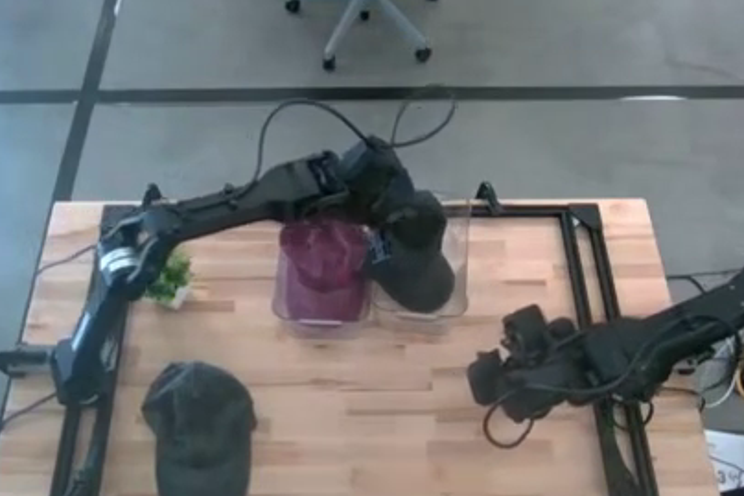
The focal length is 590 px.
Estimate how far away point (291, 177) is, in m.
0.764
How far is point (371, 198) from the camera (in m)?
0.861
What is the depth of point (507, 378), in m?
0.735
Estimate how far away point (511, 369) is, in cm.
83.8
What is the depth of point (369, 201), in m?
0.855
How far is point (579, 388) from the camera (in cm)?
70.5
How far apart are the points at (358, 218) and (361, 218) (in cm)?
0.8
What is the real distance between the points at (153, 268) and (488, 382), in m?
0.476
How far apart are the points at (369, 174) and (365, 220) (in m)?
0.112
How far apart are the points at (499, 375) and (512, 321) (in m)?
0.079
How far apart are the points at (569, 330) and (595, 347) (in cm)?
17.4
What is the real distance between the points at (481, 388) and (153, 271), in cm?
46.7
